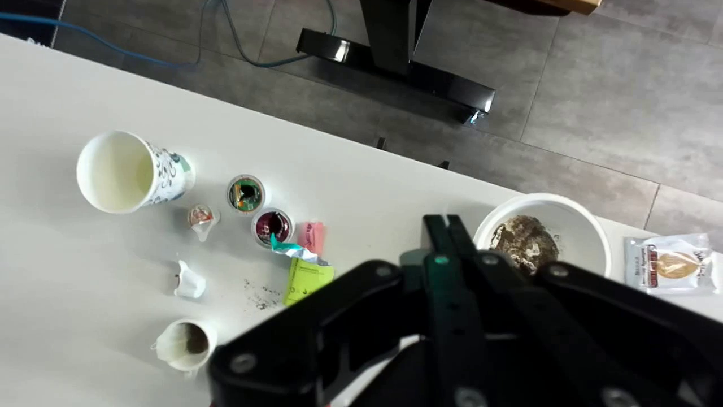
Between point 322,317 and point 225,340, which is further from where the shot was taken?

point 225,340

Between point 264,76 and point 284,140, which is further from where the shot was taken?

point 264,76

Give me the range from the camera to point 214,43.

4.7 feet

What's the distance from my viewpoint to point 475,66?

4.5 feet

how far away is point 521,189 from the camera in this shot

4.5 feet

How far are point 322,317 and point 225,340 from each other?

1.7 feet

How far is point 475,66 away from point 214,43?

2.9 feet

